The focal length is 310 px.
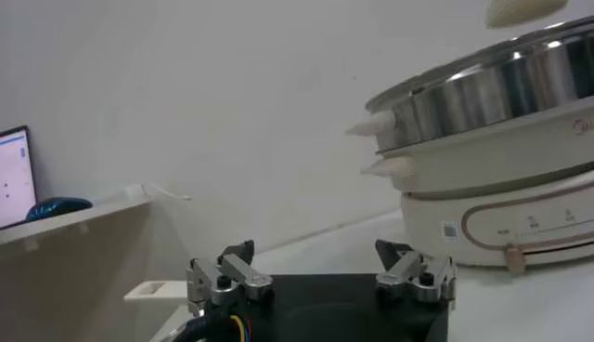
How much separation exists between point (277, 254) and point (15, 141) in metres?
0.776

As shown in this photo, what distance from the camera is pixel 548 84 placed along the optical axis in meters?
0.280

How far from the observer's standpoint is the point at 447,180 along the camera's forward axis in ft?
1.120

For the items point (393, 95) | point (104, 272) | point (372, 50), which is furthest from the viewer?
point (104, 272)

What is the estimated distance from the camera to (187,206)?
30.26 inches

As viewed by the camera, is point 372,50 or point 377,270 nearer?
point 377,270

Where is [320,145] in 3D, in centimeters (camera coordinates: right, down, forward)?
(5.6, -7.2, 72.9)

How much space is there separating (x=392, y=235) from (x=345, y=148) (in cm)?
24.4

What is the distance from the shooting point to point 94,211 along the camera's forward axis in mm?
562

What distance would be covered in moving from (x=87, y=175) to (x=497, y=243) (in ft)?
2.922

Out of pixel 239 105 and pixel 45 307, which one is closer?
pixel 239 105

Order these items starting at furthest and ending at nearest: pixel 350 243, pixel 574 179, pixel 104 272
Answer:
pixel 104 272, pixel 350 243, pixel 574 179

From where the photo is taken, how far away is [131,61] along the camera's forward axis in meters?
0.759

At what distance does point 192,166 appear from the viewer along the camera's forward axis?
2.496 ft

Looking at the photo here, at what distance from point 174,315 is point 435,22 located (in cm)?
79.5

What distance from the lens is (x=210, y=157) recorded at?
0.755 meters

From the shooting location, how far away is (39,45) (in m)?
0.780

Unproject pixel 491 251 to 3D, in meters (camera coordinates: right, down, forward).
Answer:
(0.205, 0.079, 0.321)

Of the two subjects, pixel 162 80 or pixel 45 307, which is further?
pixel 45 307

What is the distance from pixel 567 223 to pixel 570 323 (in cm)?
9.9

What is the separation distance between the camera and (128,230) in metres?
0.787

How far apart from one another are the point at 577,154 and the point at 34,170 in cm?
109.1

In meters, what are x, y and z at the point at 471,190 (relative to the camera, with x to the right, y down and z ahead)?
(0.189, 0.016, 0.330)
